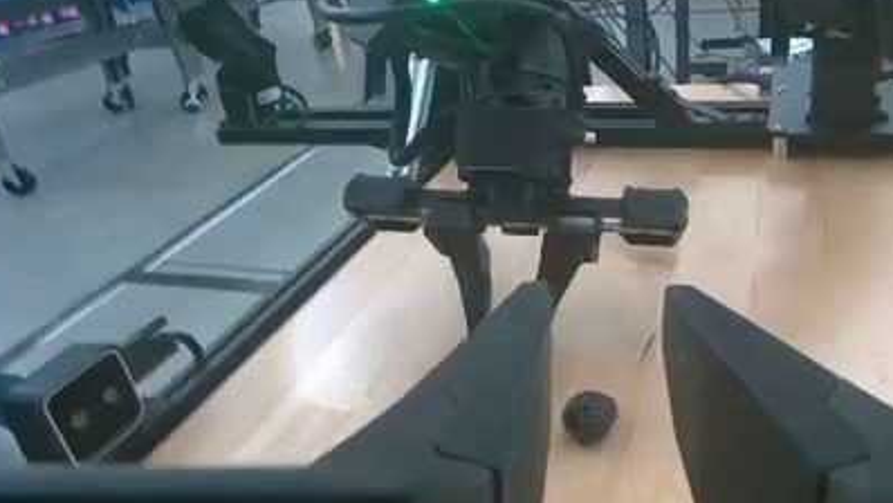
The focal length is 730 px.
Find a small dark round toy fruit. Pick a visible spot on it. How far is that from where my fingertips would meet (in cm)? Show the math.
Where the fingertips would meet: at (614, 326), depth ≈ 10.9 cm
Small dark round toy fruit: at (588, 412), depth ≈ 33.0 cm
Forward = object depth - fingertip depth = 33.0 - 10.9 = 22.1 cm
Right of the fingertips ≈ 1.0 cm
Down from the fingertips ≈ 7.7 cm
Straight-line distance = √(forward² + right² + down²) = √(22.1² + 1.0² + 7.7²) = 23.4 cm
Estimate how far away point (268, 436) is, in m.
0.364
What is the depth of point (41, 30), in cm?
361.2
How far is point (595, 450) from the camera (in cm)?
33.1
